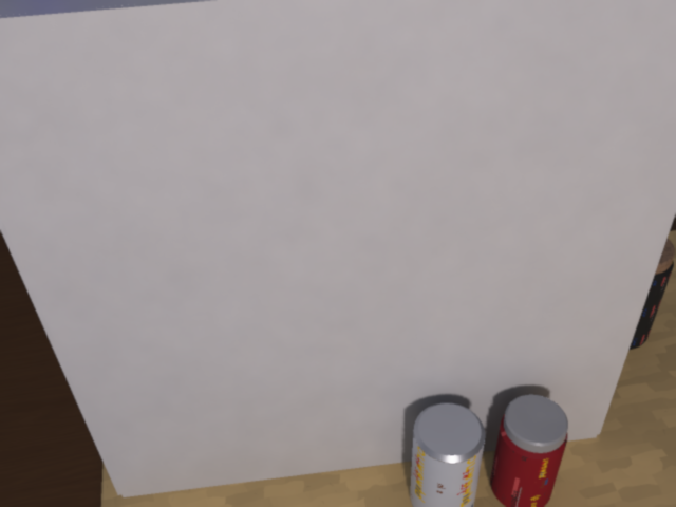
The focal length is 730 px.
Q1. Can you tell how far the jar at (x=528, y=451) is from the camera, in inches? Leave out the unit.
A1. 26.8

Q2. Let me check the distance from the can at (x=446, y=456) to the jar at (x=528, y=451). I need it in inches. Leave out the unit.
A2. 3.2

Q3. Where along the depth axis is the can at (x=446, y=456), counting from the camera, in inches? Leave out the unit.
A3. 26.0

Q4. Compute the depth of the surface at (x=94, y=127) in camera coordinates. I need it in inches. Leave out the unit.
A4. 19.2

Q5. Quick one: depth of the surface at (x=207, y=442), in inches? Leave out the unit.
A5. 28.8

